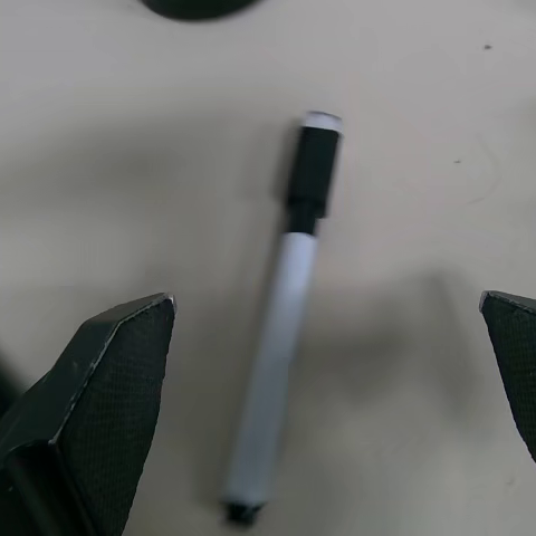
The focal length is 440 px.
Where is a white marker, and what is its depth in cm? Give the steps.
Position in the image: (286, 293)
Endpoints: (262, 315), (302, 323)
Size in the image = √((302 - 262)² + (323 - 315)²) = 41 px
Physical size ≈ 1.1 cm
Depth = focal length × physical size / size in the image = 440 × 1.1 / 41 = 11.8 cm
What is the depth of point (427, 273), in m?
0.119
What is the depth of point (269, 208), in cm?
12.6
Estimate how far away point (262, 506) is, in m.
0.099
